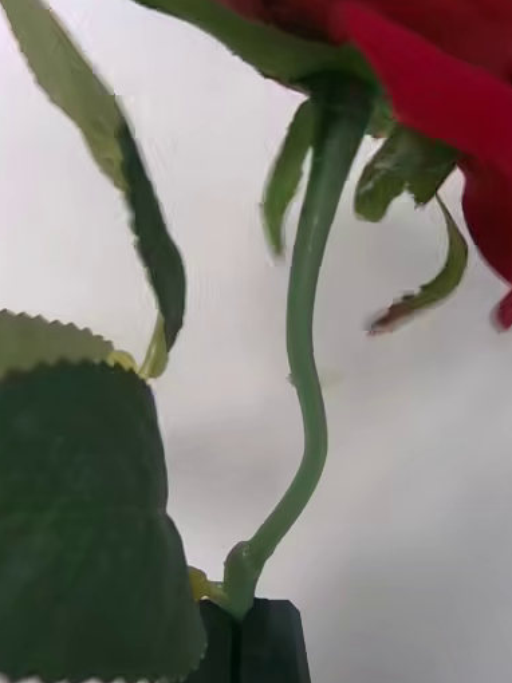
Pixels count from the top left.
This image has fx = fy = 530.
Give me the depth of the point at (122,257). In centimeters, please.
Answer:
19.1 centimeters
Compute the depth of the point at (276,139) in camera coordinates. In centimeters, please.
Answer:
20.7 centimeters
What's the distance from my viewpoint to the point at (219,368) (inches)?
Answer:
7.6 inches
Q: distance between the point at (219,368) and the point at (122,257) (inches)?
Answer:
2.1 inches
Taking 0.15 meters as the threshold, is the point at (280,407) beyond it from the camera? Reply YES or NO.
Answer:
YES
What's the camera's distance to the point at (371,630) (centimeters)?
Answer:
19.4 centimeters
